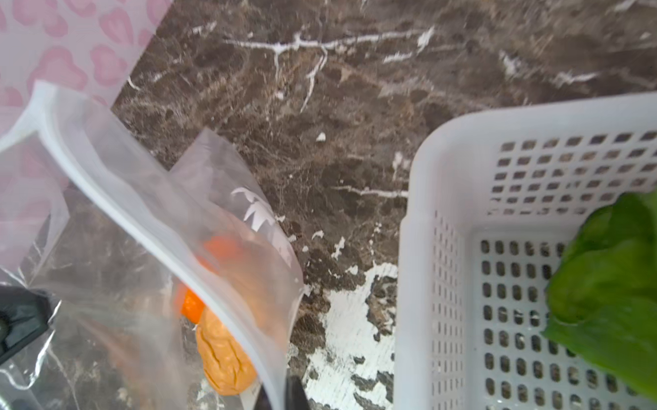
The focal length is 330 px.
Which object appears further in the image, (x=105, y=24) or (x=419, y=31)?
(x=105, y=24)

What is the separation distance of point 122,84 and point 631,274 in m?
0.617

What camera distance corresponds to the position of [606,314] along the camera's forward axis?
0.181 meters

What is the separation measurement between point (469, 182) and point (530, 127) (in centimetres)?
5.0

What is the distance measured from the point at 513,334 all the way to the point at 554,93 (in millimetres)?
192

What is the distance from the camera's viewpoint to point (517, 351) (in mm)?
261

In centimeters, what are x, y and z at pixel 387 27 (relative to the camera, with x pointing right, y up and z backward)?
(6.2, 18.5, -38.5)

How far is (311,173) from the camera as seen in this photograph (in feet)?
1.165

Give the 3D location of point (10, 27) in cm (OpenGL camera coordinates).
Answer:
(-44.1, 23.1, -40.3)

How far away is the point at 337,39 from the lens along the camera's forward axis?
1.314ft

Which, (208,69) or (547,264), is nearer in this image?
(547,264)

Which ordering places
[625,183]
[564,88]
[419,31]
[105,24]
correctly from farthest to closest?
[105,24] → [419,31] → [564,88] → [625,183]

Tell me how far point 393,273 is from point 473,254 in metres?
0.063

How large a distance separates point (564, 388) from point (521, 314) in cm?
4.7

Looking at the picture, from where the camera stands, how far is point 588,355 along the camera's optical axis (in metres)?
0.201

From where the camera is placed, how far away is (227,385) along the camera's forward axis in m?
0.246

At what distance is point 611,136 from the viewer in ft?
0.661

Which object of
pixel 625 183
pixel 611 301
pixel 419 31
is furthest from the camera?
pixel 419 31

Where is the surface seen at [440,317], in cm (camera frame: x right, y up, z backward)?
(6.4, -6.2, -20.9)

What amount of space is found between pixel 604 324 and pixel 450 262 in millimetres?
81

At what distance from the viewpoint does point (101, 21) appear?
50.1 centimetres

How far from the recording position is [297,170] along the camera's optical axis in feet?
1.184

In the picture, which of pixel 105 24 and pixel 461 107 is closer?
pixel 461 107
